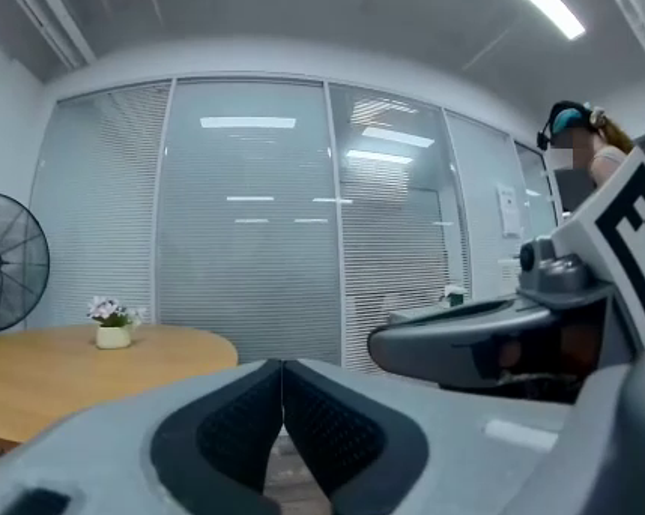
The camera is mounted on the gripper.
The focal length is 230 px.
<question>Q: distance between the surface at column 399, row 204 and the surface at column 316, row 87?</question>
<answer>Best guess: 103 cm.</answer>
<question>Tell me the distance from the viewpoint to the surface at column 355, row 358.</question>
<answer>Somewhere near 138 cm.</answer>
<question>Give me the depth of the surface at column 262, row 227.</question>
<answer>Roughly 126 cm.</answer>
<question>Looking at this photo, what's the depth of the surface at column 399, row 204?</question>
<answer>About 154 cm.</answer>
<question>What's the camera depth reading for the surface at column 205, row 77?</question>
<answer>It's 117 cm away.</answer>
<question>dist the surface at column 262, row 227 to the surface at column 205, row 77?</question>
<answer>My estimate is 117 cm.</answer>
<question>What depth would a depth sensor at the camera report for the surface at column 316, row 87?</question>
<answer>That's 142 cm.</answer>
